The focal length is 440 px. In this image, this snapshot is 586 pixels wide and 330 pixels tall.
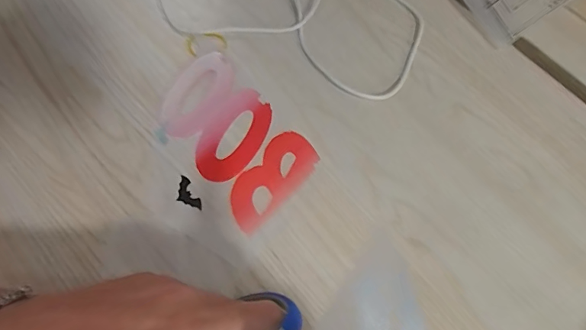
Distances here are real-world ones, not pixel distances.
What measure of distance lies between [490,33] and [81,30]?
35.5 centimetres

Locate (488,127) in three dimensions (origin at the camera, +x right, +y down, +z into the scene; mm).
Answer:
(162, -31, 362)

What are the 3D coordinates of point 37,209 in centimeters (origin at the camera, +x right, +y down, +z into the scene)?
(-18.0, 3.1, 30.9)

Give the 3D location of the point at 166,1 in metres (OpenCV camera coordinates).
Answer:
(-0.114, -0.148, 0.396)

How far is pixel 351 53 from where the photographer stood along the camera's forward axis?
1.243 ft

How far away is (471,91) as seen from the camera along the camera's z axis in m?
0.376

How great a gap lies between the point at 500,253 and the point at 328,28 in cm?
23.2

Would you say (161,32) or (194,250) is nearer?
(194,250)

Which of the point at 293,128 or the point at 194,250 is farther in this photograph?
the point at 293,128

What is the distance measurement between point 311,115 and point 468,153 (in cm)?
12.8

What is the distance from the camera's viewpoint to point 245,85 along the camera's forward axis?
36.1 centimetres

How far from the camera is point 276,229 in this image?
0.312m

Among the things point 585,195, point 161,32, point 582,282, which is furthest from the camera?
point 161,32

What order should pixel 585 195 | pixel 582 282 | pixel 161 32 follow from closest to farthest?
pixel 582 282 → pixel 585 195 → pixel 161 32

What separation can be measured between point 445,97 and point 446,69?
2.8 cm

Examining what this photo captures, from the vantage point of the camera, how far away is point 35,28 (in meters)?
0.371

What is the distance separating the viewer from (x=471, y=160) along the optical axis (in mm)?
343

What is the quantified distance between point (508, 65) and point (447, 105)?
73 mm

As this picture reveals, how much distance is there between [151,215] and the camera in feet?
1.028

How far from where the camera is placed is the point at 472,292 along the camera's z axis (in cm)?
29.9

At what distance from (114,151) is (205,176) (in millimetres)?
74

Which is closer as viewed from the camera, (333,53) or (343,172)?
(343,172)

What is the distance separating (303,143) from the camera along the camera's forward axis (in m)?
0.345
